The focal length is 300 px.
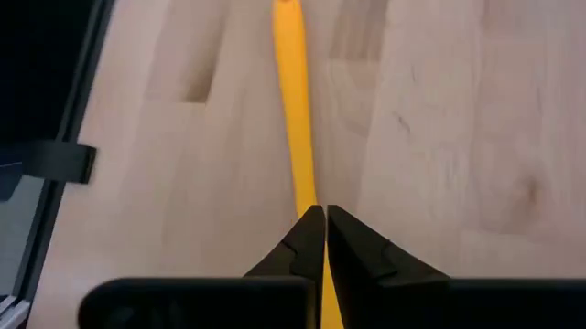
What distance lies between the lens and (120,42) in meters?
0.211

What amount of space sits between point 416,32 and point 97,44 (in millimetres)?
219

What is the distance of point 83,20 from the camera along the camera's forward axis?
22.0cm

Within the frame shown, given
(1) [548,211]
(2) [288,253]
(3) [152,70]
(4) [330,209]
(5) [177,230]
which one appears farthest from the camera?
(3) [152,70]

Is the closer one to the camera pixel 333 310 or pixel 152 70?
pixel 333 310

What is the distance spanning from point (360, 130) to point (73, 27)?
0.747 ft

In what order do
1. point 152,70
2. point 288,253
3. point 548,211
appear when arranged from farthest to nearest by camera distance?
point 152,70 > point 548,211 > point 288,253

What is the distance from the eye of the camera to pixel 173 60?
195 millimetres

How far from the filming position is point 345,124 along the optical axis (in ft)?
0.518

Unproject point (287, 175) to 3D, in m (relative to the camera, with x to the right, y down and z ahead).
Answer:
(-0.004, 0.005, 0.162)

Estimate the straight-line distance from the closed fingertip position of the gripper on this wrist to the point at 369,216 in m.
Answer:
0.047

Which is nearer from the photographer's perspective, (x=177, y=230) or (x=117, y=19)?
(x=177, y=230)

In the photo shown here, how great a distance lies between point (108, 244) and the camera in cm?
18.6

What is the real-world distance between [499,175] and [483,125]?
0.025 m

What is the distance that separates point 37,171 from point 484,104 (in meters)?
0.281

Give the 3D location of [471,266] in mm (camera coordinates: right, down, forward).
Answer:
(79, 45, 133)

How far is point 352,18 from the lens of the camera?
0.166 meters

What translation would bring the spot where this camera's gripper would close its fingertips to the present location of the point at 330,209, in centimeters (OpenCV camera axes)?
(0.2, -0.4, -0.8)

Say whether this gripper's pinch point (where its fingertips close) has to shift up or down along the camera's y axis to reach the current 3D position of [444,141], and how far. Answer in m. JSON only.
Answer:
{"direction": "up", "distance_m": 0.031}

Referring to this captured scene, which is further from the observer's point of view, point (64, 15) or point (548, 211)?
point (64, 15)

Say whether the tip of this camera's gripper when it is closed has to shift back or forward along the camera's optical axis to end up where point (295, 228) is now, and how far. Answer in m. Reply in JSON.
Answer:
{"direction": "back", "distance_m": 0.025}

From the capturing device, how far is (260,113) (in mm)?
172

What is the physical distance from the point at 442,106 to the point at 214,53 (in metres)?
0.137

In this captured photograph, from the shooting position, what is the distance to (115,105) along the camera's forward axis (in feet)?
0.665

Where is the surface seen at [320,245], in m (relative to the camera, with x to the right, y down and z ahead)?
(0.006, 0.019, 0.073)

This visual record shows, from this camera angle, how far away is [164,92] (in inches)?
7.61

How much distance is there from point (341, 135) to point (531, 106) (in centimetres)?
8.9
